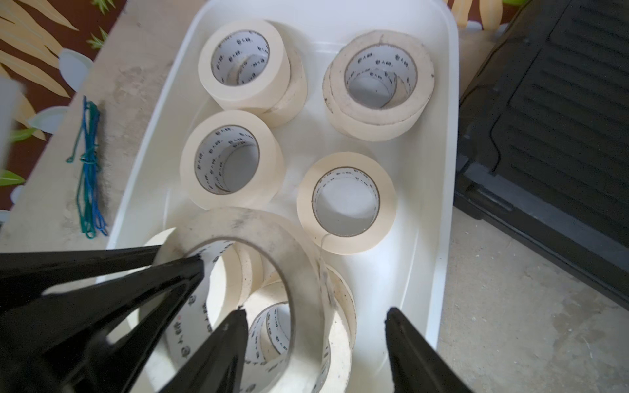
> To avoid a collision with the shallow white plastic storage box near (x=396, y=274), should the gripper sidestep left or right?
left
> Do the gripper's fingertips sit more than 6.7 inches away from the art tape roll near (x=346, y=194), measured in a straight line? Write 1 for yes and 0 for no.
1
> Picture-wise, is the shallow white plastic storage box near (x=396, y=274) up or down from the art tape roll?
down
